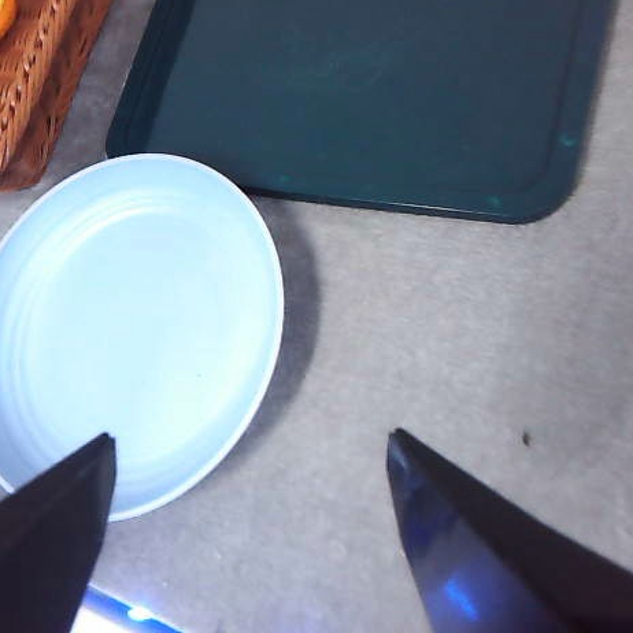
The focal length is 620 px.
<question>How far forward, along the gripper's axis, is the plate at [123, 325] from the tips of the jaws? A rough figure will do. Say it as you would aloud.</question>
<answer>Two hundred eighteen millimetres</answer>
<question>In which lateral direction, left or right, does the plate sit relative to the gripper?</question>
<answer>Left</answer>
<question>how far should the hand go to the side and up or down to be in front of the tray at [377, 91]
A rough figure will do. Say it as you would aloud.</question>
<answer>Right sixty-seven millimetres / up fifty-eight millimetres</answer>
